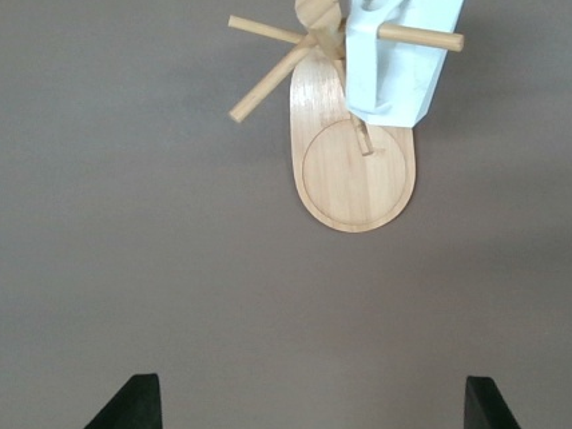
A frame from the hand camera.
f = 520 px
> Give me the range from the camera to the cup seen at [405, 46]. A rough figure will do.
about 33 centimetres
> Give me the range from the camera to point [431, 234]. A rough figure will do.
about 59 centimetres
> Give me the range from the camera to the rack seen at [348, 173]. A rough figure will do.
about 59 centimetres
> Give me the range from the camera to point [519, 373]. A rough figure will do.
about 60 centimetres
